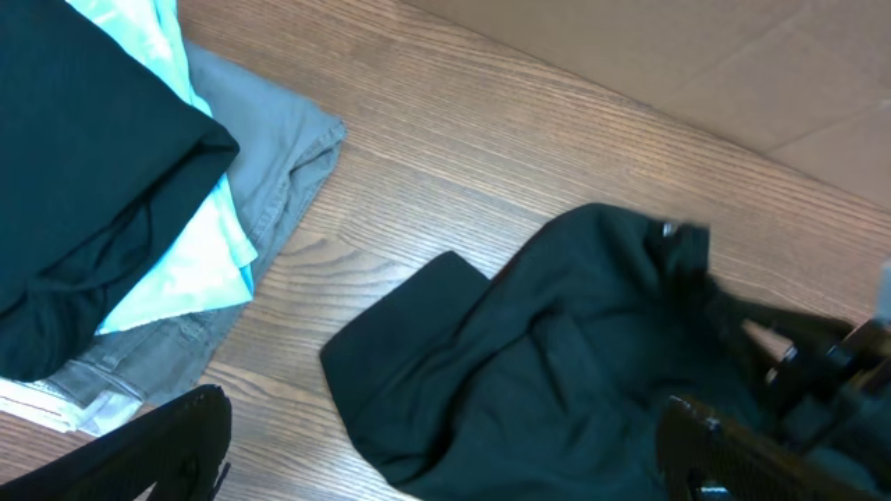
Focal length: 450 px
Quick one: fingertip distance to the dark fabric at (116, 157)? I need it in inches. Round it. 10 inches
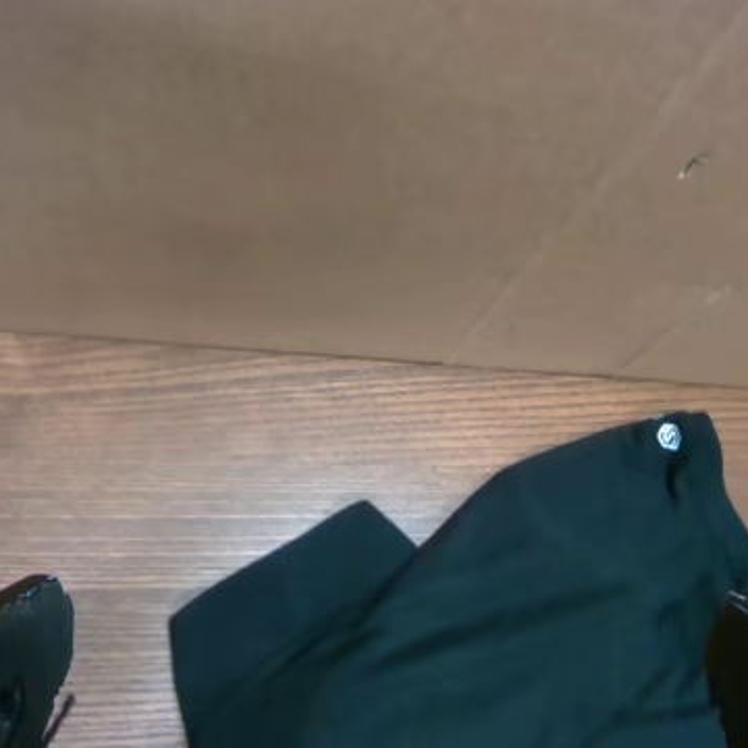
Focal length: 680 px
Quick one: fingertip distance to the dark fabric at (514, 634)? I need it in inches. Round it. 15 inches
